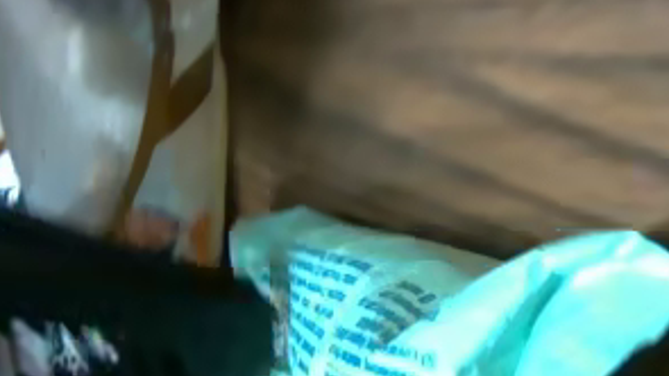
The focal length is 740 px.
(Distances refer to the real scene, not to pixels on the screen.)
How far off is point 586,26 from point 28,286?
83 mm

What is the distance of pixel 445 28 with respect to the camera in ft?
0.383

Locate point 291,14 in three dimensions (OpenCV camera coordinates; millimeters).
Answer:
(-8, -34, 155)

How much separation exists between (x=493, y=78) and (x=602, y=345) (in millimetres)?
47

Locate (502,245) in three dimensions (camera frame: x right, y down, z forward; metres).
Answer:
(0.026, 0.009, 0.110)

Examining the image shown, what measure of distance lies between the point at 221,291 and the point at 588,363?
0.225 ft

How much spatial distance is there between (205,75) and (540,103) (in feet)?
0.312

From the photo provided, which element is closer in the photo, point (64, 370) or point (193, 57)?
point (64, 370)

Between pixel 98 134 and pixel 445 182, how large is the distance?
86 millimetres

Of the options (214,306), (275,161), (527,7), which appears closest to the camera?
(527,7)

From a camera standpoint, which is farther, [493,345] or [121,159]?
[121,159]

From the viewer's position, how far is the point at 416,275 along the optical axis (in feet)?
0.322

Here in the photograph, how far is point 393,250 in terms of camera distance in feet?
0.355

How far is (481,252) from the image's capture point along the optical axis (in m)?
0.114

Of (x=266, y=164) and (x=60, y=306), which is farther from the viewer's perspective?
(x=266, y=164)

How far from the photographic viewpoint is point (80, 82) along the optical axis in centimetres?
16.8

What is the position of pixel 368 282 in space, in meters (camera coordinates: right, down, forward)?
(0.005, 0.013, 0.101)

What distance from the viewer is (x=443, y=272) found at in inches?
3.81

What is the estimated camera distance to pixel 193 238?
0.598 ft

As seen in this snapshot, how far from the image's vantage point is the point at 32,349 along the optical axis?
12.7 centimetres

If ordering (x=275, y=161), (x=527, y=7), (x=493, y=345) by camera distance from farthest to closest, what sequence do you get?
1. (x=275, y=161)
2. (x=527, y=7)
3. (x=493, y=345)

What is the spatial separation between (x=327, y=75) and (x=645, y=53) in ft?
0.235

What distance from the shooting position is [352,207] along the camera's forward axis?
144 mm
